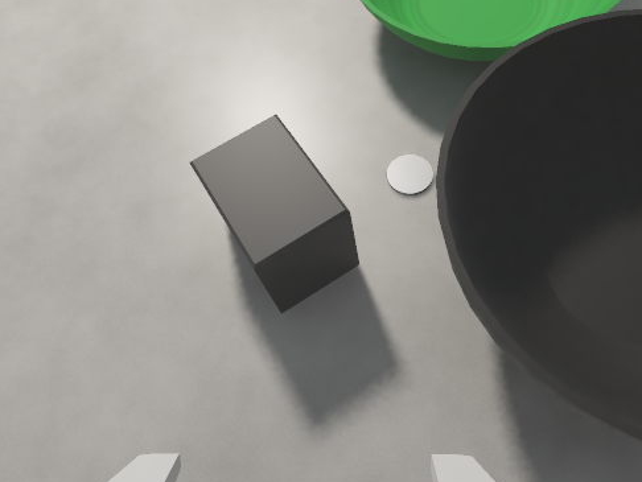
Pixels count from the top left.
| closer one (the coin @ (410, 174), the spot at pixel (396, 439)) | spot at pixel (396, 439) |
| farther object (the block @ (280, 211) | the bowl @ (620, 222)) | bowl |
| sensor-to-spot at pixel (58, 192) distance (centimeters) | 30.3 |
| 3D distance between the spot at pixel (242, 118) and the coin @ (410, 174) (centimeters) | 10.1 |
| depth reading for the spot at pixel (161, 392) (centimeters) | 24.8 |
